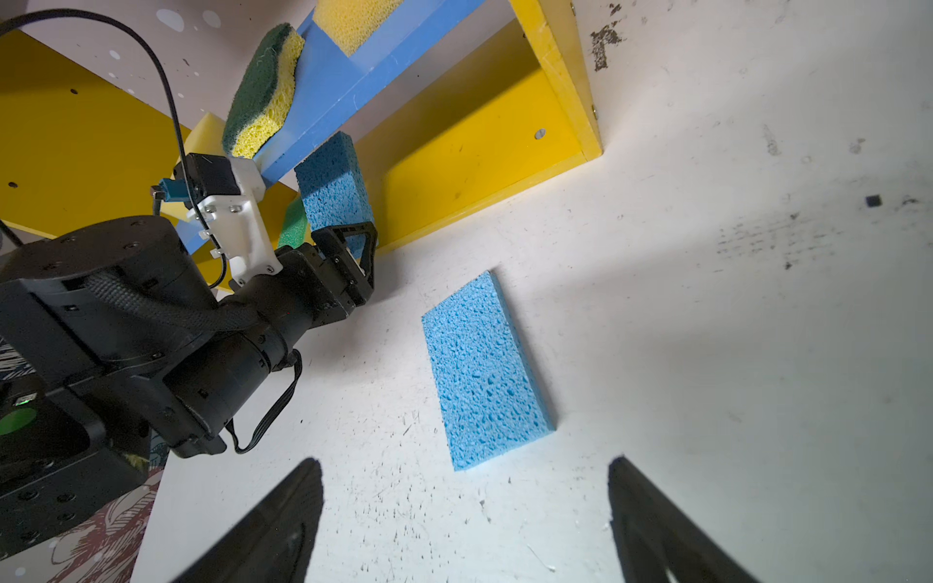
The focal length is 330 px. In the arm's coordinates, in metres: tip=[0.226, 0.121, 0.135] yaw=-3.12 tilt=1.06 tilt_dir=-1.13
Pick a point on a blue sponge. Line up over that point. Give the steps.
Blue sponge: pixel (493, 409)
Where the gripper would land: (594, 465)
Offset right in the picture ≈ -0.056 m
Offset up in the picture ≈ 0.031 m
Picture right, in the arm's axes = (cos(yaw), sin(yaw)) = (cos(-3.12), sin(-3.12)) = (-1.000, -0.022)
Picture up, in the arm's axes = (-sin(yaw), cos(yaw)) = (0.022, -1.000)
Move = offset right × picture right + offset up × picture up = -0.056 × (-1.000, -0.022) + 0.031 × (0.022, -1.000) = (0.057, -0.030) m
Goal = tip + move = (0.226, 0.121) + (0.057, -0.030) = (0.283, 0.091) m
Length of the move = √(0.057² + (-0.030)²) = 0.064 m
Lined up to begin with (within 0.02 m)? 0.064 ≥ 0.02, so no
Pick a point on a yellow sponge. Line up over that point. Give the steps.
Yellow sponge: pixel (354, 25)
Where the gripper would land: (594, 465)
Offset right in the picture ≈ -0.055 m
Offset up in the picture ≈ 0.222 m
Picture right, in the arm's axes = (cos(yaw), sin(yaw)) = (cos(-3.12), sin(-3.12)) = (-1.000, -0.022)
Picture up, in the arm's axes = (-sin(yaw), cos(yaw)) = (0.022, -1.000)
Move = offset right × picture right + offset up × picture up = -0.055 × (-1.000, -0.022) + 0.222 × (0.022, -1.000) = (0.060, -0.221) m
Goal = tip + move = (0.226, 0.121) + (0.060, -0.221) = (0.286, -0.100) m
Length of the move = √(0.060² + (-0.221)²) = 0.229 m
Lined up to begin with (within 0.02 m)? 0.229 ≥ 0.02, so no
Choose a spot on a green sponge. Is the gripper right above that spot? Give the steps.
Green sponge: pixel (264, 95)
Where the gripper would land: (594, 465)
Offset right in the picture ≈ -0.162 m
Offset up in the picture ≈ 0.242 m
Picture right, in the arm's axes = (cos(yaw), sin(yaw)) = (cos(-3.12), sin(-3.12)) = (-1.000, -0.022)
Picture up, in the arm's axes = (-sin(yaw), cos(yaw)) = (0.022, -1.000)
Move = offset right × picture right + offset up × picture up = -0.162 × (-1.000, -0.022) + 0.242 × (0.022, -1.000) = (0.167, -0.238) m
Goal = tip + move = (0.226, 0.121) + (0.167, -0.238) = (0.393, -0.117) m
Length of the move = √(0.167² + (-0.238)²) = 0.291 m
Lined up (within 0.02 m)? 0.291 ≥ 0.02, so no
